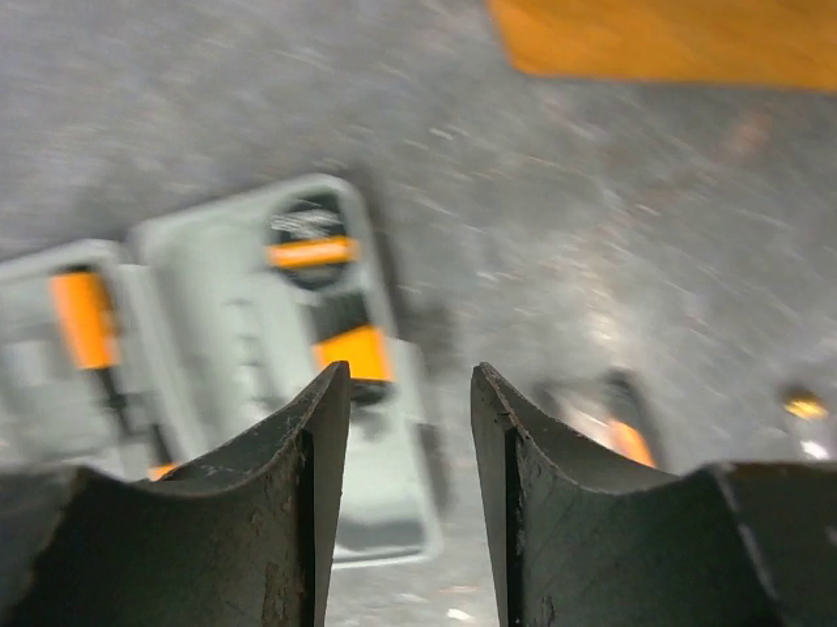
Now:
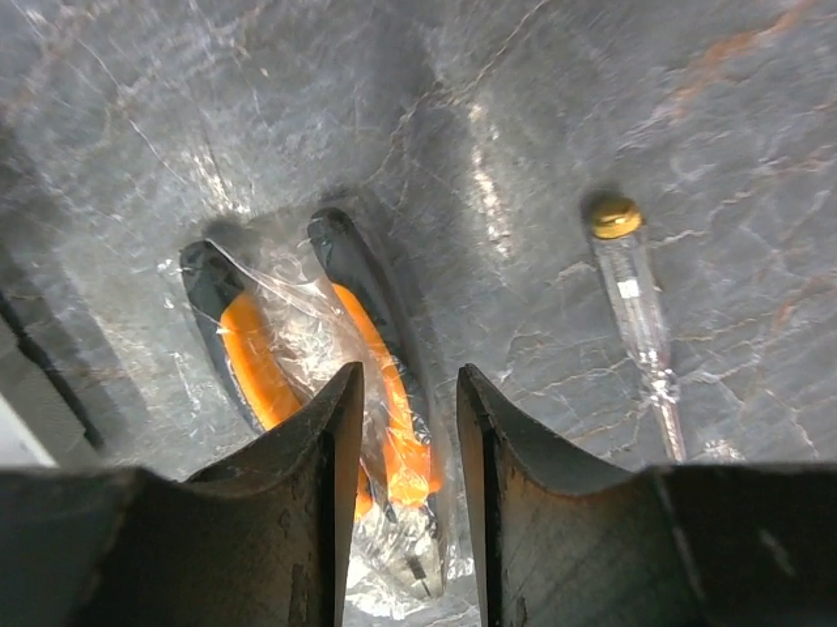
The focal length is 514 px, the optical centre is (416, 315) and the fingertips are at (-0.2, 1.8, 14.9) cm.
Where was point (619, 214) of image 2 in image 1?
[807, 403]
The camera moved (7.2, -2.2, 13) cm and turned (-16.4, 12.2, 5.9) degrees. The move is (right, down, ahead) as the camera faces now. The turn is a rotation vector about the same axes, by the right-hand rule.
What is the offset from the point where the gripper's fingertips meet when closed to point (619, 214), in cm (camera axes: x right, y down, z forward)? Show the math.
In image 1: (807, 403)
Lens distortion: small, but the point shifts too little to triangulate reliably
Estimated depth ≈ 14.2 cm
Right of the camera = (x − centre x) × depth / focal length = (619 − 416) × 14.2 / 514 = 5.6 cm
Down from the camera = (y − centre y) × depth / focal length = (214 − 315) × 14.2 / 514 = -2.8 cm
Offset = (right, down, depth) − fingertips = (5.6, -2.8, 14.2) − (-0.2, 1.8, 14.9) = (5.8, -4.6, -0.7) cm
Is that point where the fingertips would close? no
